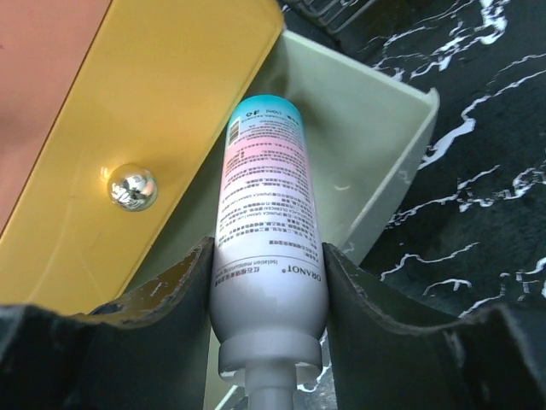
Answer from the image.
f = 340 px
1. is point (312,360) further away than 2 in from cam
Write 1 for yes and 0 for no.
1
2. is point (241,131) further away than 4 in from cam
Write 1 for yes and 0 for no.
1
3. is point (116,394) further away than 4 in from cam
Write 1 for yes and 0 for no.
0
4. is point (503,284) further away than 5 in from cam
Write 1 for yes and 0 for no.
1
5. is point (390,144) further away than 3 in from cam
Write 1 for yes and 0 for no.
1
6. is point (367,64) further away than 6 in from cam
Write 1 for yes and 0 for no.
1
